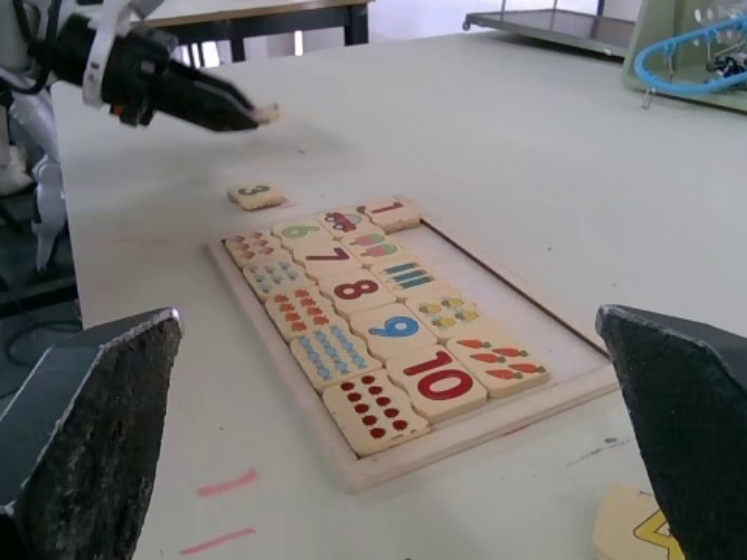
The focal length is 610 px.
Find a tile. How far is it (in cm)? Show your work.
Position in the image: (370, 408)
Edges: (341, 432), (402, 394)
Size in pixels = sqrt((402 - 341)^2 + (432 - 394)^2) = 72 px
Actual size: about 2.7 cm
Depth = focal length * actual size / size in pixels = 610 * 2.7 / 72 = 22.9 cm
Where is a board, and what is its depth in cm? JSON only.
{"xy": [564, 346], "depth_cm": 25.1}
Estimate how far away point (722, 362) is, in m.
0.072
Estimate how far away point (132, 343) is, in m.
0.084
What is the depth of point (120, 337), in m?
0.081
